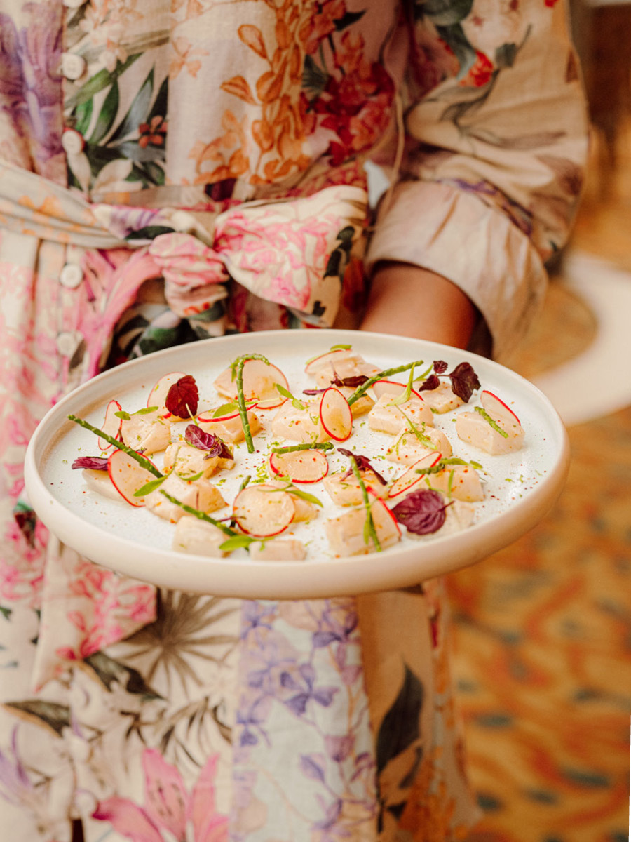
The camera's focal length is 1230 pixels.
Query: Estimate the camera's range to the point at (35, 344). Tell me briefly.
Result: It's 0.830 m away.
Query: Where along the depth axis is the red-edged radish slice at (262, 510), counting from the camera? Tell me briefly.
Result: Its depth is about 0.608 m.
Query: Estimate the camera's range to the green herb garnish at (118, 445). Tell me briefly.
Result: I'd say 0.644 m.
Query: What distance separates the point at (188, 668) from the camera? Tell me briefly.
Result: Its depth is about 0.867 m.
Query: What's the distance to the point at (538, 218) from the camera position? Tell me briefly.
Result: 0.936 m, roughly.
